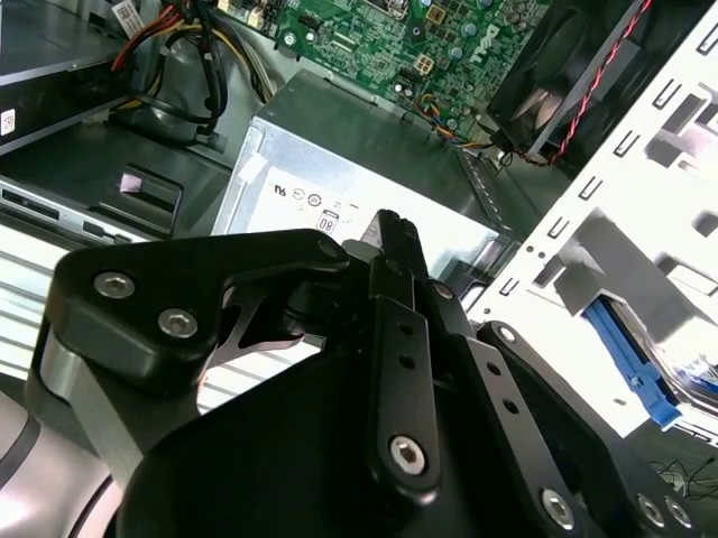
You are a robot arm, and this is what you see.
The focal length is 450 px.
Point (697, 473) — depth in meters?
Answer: Close to 1.861 m.
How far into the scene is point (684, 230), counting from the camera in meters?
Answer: That's 0.383 m.
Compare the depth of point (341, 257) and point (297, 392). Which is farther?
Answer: Point (341, 257) lies farther out.
